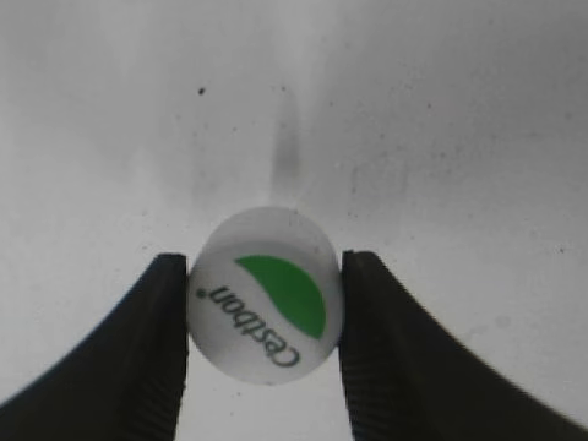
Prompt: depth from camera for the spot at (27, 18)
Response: Looks like 0.133 metres.

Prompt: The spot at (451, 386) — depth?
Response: It's about 0.077 metres away.

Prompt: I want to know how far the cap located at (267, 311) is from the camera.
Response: The cap located at (267, 311) sits about 0.114 metres away.

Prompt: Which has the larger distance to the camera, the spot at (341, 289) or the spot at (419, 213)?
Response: That would be the spot at (419, 213).

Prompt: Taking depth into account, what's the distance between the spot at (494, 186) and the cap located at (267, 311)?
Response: Roughly 0.066 metres.

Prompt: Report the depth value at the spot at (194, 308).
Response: It's about 0.116 metres away.

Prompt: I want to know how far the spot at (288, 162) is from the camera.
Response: About 0.145 metres.

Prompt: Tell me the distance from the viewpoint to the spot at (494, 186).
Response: Depth: 0.146 metres.

